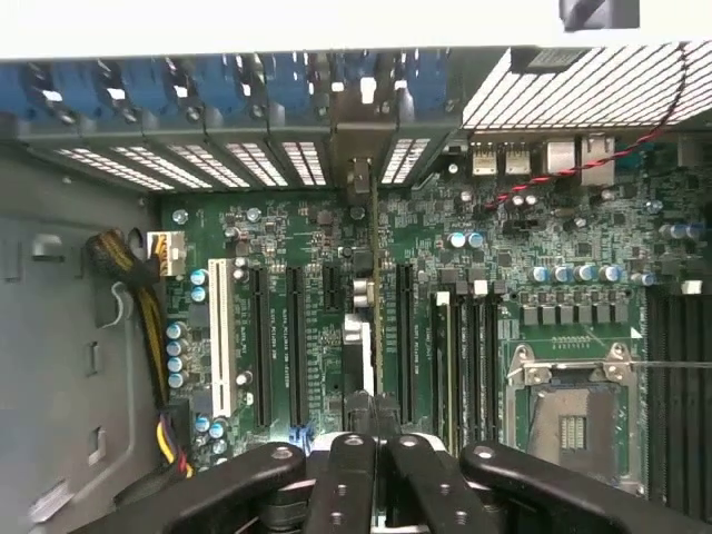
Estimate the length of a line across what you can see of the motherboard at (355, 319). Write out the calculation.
Real span ≈ 27.4 cm
Endpoints: (168, 319), (645, 319)
Span in pixels = 645 - 168 = 477 px
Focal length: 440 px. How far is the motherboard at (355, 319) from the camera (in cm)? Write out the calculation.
Depth = focal length × real span / span in pixels = 440 × 27.4 / 477 = 25.3 cm
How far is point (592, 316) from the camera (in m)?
0.249
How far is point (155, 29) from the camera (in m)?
0.098
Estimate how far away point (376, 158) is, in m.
0.181
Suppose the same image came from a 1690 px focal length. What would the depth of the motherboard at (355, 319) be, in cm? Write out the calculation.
Depth = focal length × real span / span in pixels = 1690 × 27.4 / 477 = 97.1 cm
